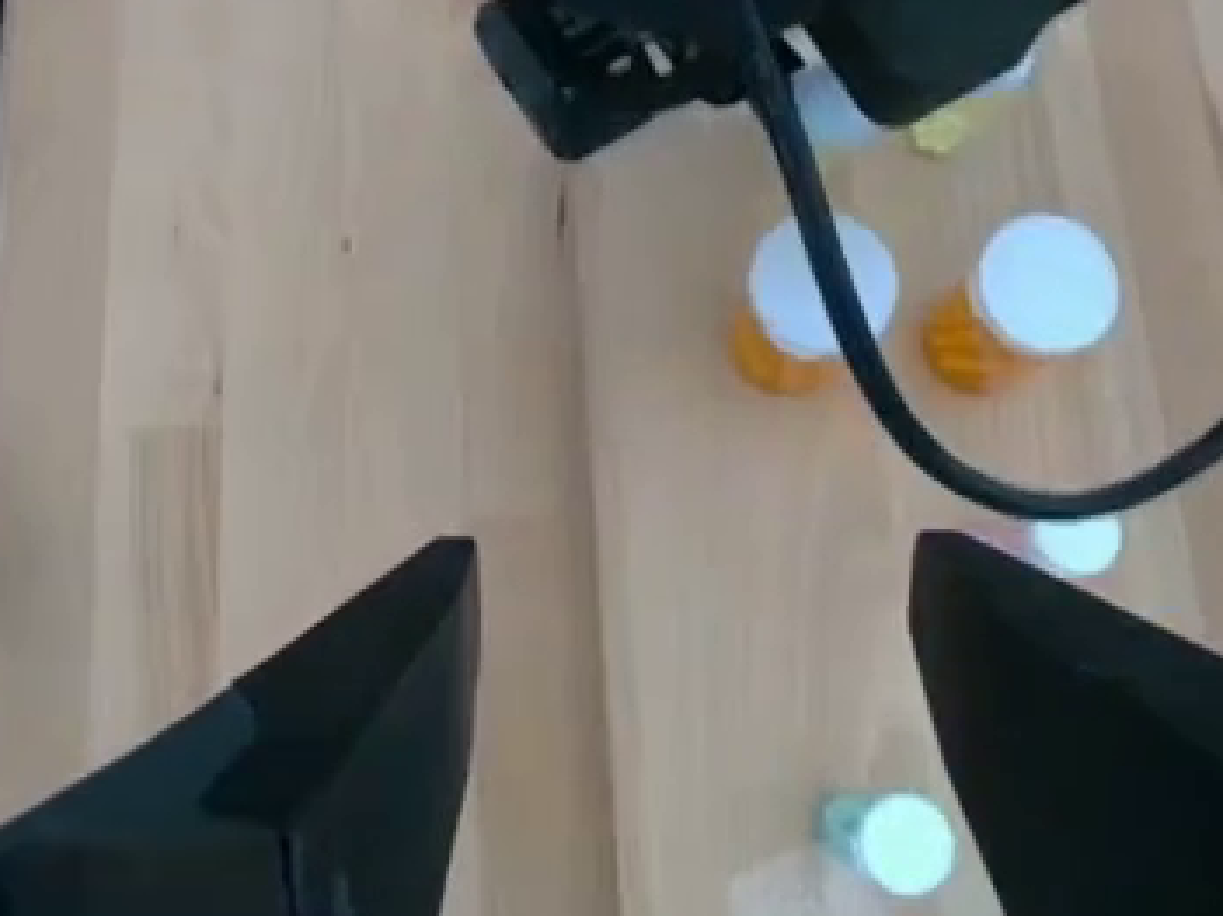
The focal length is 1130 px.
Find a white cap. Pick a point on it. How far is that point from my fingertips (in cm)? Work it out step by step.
Where the fingertips would meet: at (708, 585), depth ~ 10.9 cm
White cap: at (1047, 280), depth ~ 34.9 cm
Ahead = object depth - fingertip depth = 34.9 - 10.9 = 24.0 cm
Right of the fingertips ~ 12.9 cm
Down from the fingertips ~ -5.3 cm
Straight-line distance = sqrt(ahead**2 + right**2 + down**2) = sqrt(24.0**2 + 12.9**2 + (-5.3)**2) = 27.8 cm
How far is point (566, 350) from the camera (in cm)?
45.3
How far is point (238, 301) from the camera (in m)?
0.453
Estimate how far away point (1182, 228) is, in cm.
47.6
